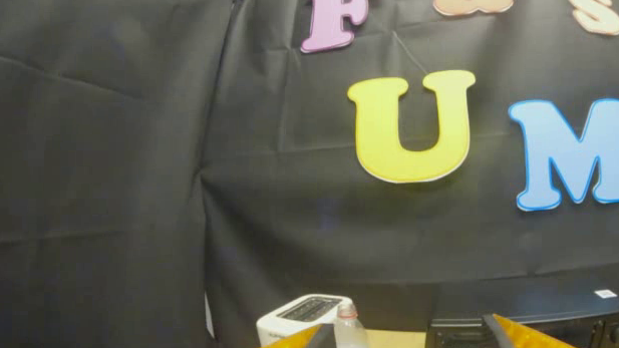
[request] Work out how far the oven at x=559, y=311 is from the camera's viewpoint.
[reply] ~34.0cm
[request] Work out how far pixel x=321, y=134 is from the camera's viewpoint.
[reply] ~93.0cm
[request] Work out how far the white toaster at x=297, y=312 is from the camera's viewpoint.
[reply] ~59.7cm
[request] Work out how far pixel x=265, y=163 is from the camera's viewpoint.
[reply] ~98.6cm
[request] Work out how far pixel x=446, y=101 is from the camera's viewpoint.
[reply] ~78.3cm
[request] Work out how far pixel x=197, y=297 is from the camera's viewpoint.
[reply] ~87.4cm
